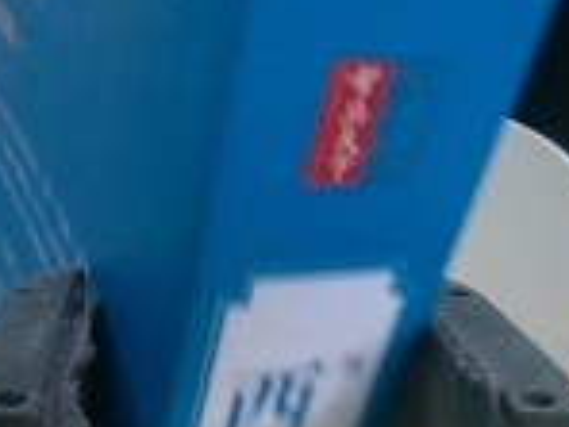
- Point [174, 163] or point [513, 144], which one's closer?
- point [174, 163]
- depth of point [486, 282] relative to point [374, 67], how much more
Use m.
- about 0.175 m
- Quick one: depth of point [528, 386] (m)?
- about 0.079 m
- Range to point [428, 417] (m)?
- about 0.087 m
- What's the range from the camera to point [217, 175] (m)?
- about 0.084 m
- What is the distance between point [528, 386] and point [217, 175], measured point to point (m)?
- about 0.035 m
